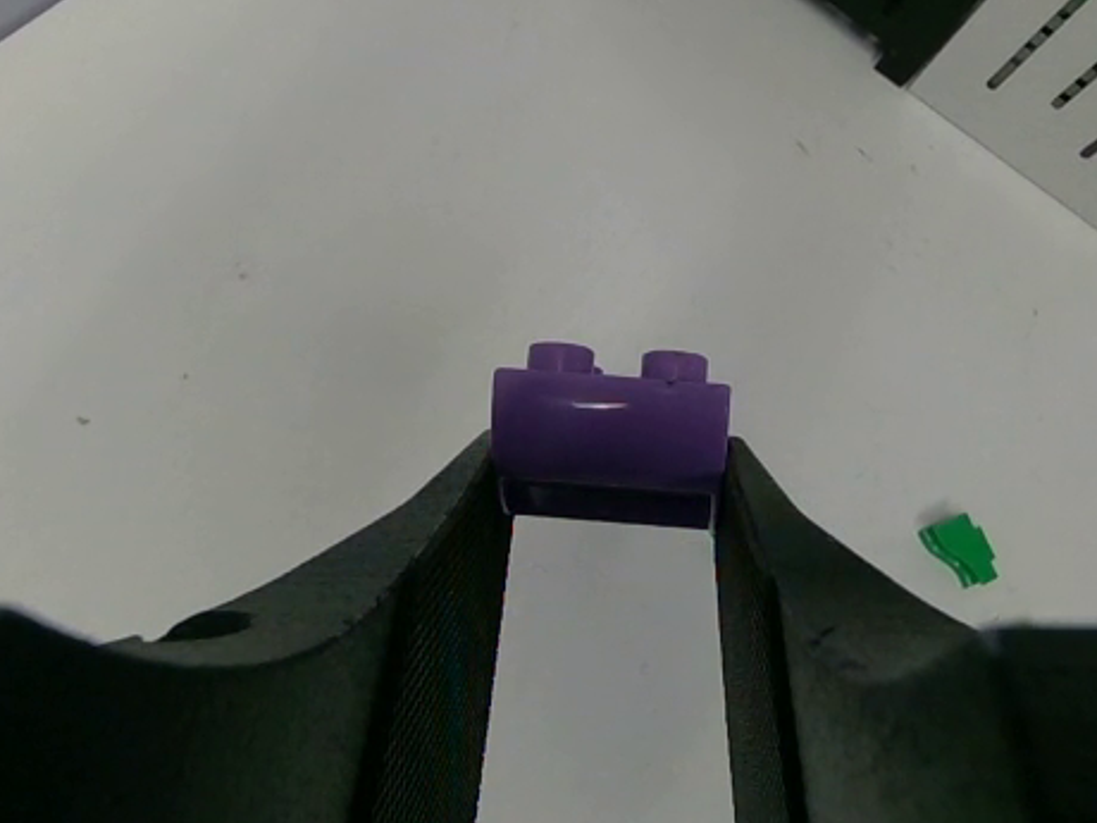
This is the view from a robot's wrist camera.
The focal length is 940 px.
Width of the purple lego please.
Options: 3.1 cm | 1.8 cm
3.1 cm
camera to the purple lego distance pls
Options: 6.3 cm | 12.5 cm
12.5 cm
